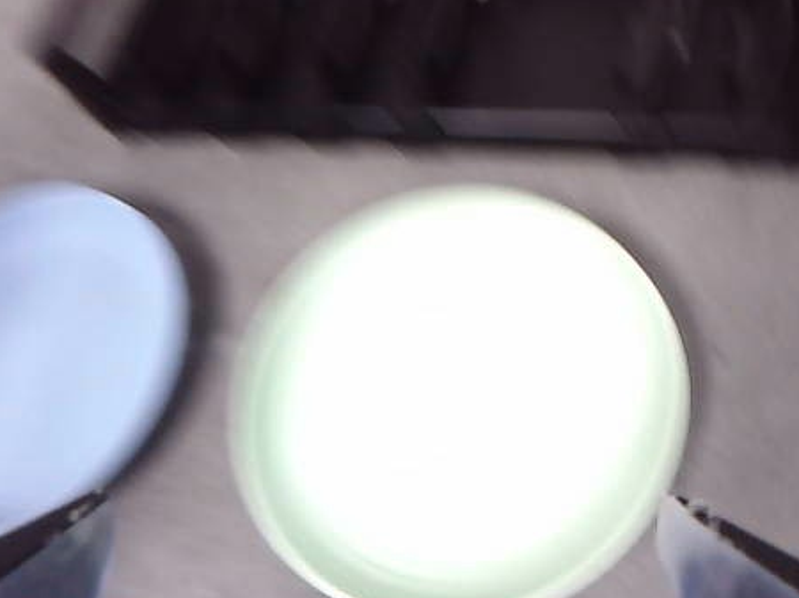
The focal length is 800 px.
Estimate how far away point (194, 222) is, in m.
0.460
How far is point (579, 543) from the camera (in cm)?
33.8
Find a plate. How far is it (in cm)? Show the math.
Pixel: (458, 410)
Edge pixels: (296, 571), (620, 247)
Size in the image = sqrt((620 - 296)^2 + (571 - 247)^2) = 458 px
True size ≈ 20.8 cm
Depth = focal length * true size / size in the image = 800 * 20.8 / 458 = 36.3 cm
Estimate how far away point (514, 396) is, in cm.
36.9
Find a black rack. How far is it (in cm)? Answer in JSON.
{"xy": [700, 52], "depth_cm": 39.6}
